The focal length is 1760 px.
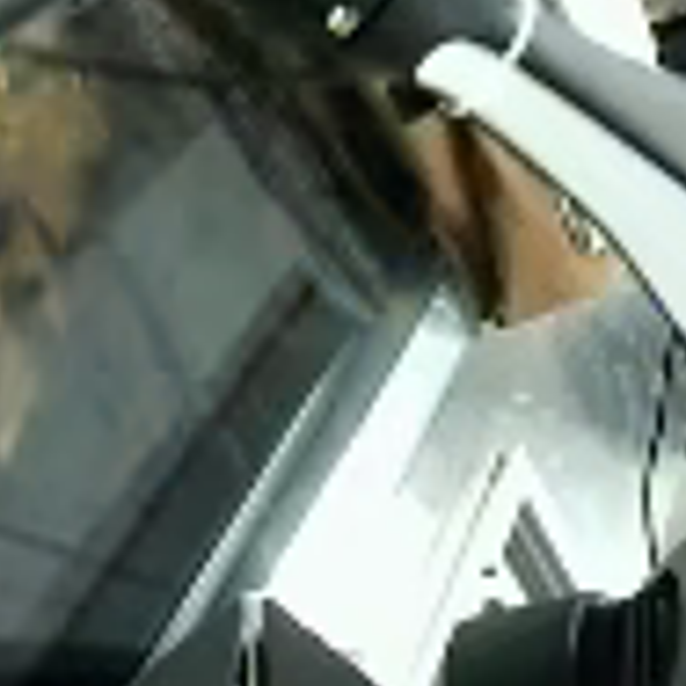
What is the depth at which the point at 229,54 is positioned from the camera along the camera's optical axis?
0.872 metres

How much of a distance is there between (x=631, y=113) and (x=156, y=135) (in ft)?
0.952

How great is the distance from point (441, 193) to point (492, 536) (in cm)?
19.8

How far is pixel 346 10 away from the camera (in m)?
0.540

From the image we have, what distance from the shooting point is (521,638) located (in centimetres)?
83.3

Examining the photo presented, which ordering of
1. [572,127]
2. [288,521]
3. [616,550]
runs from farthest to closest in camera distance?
[616,550] > [288,521] > [572,127]

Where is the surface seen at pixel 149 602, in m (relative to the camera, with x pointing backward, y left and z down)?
(-0.709, 0.079, 0.106)

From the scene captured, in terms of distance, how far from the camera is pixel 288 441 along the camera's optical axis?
2.725 ft

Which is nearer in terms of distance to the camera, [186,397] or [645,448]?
[186,397]

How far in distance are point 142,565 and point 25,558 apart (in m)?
0.071

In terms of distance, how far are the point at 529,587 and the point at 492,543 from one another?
0.075 m

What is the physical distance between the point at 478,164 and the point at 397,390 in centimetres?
14.7

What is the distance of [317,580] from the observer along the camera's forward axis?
2.677 ft

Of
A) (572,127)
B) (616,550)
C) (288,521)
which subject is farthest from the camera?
(616,550)

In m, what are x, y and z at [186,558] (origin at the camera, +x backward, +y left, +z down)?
(-0.738, 0.066, 0.091)

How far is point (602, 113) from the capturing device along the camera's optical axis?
0.570m

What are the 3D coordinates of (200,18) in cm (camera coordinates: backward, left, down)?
(-85.8, 7.0, -15.9)

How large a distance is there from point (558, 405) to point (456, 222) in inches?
6.56

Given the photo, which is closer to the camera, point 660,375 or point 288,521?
point 288,521

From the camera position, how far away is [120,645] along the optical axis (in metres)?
0.687

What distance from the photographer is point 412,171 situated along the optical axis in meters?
1.001

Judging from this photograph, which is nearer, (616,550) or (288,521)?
(288,521)

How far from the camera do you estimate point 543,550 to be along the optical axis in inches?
40.00
